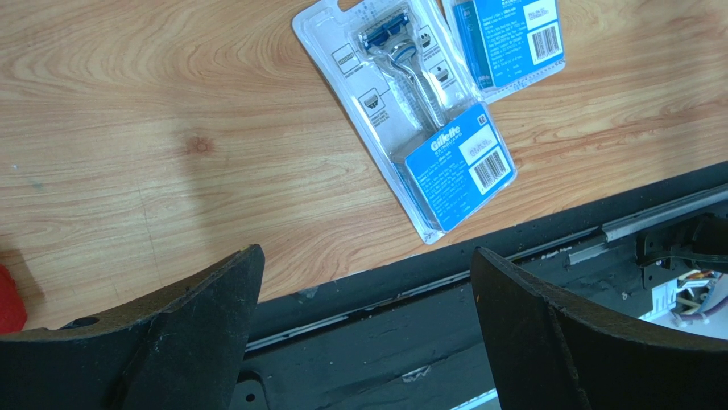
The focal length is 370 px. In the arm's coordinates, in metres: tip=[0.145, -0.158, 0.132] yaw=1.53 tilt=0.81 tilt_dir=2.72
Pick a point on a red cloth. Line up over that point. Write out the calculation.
Red cloth: at (13, 315)
Spot straight below the gripper: (304, 212)
Gap right in the image ≈ -0.160 m
Gap up in the image ≈ -0.047 m
Image right, in the arm's axes = (cos(yaw), sin(yaw)) = (cos(1.53), sin(1.53)) = (0.041, 0.999)
Image up, in the arm's axes = (-sin(yaw), cos(yaw)) = (-0.999, 0.041)
Move = gap right · image right + gap up · image up = -0.160 · (0.041, 0.999) + (-0.047) · (-0.999, 0.041) = (0.040, -0.162) m
Goal = tip + move = (0.145, -0.158) + (0.040, -0.162) = (0.185, -0.320) m
Length of the move = √(0.040² + (-0.162)²) = 0.167 m
Lined up before moving (within 0.02 m)? 0.167 ≥ 0.02, so no
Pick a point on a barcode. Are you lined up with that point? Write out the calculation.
Barcode: at (544, 43)
Spot straight below the gripper: (304, 212)
Gap right in the image ≈ 0.191 m
Gap up in the image ≈ 0.134 m
Image right, in the arm's axes = (cos(yaw), sin(yaw)) = (cos(1.53), sin(1.53)) = (0.041, 0.999)
Image up, in the arm's axes = (-sin(yaw), cos(yaw)) = (-0.999, 0.041)
Move = gap right · image right + gap up · image up = 0.191 · (0.041, 0.999) + 0.134 · (-0.999, 0.041) = (-0.126, 0.196) m
Goal = tip + move = (0.145, -0.158) + (-0.126, 0.196) = (0.019, 0.038) m
Length of the move = √((-0.126)² + 0.196²) = 0.233 m
Lined up (within 0.02 m)? 0.233 ≥ 0.02, so no
